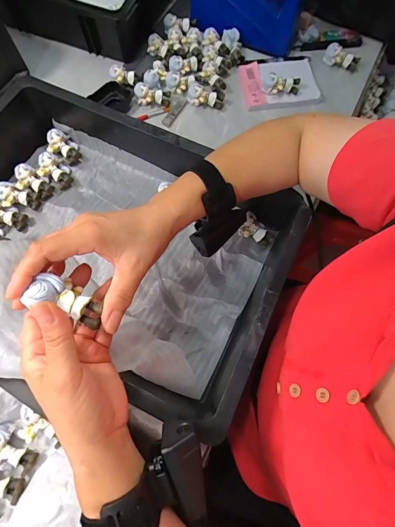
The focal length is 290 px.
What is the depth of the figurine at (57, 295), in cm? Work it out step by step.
Endpoints: (25, 290), (101, 320)
Actual span ≈ 6.6 cm
Span in the image = √((101 − 25)² + (320 − 290)²) = 82 px
Distance from the camera = focal length × actual span ÷ span in the image = 290 × 6.6 ÷ 82 = 23.3 cm
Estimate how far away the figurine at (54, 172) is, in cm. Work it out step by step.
Endpoints: (40, 154), (71, 185)
Actual span ≈ 7.0 cm
Span in the image = √((71 − 40)² + (185 − 154)²) = 44 px
Distance from the camera = focal length × actual span ÷ span in the image = 290 × 7.0 ÷ 44 = 46.1 cm
